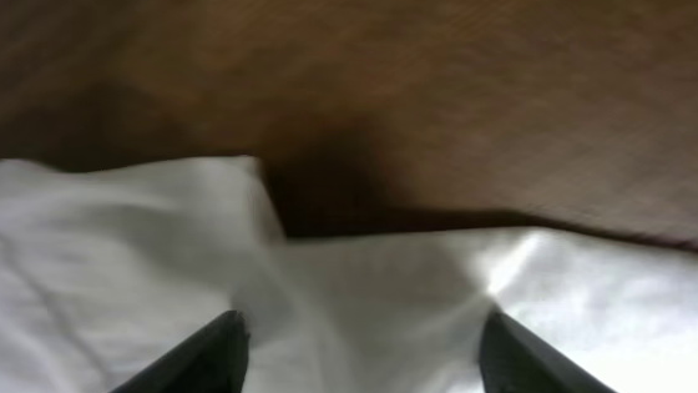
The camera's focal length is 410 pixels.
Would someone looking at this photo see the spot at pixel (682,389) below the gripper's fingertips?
Yes.
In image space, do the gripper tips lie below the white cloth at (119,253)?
Yes.
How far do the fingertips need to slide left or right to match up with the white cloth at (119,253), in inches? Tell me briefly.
2.4 in to the left or so.
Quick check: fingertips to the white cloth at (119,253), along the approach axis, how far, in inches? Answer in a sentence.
It's 0.5 in.
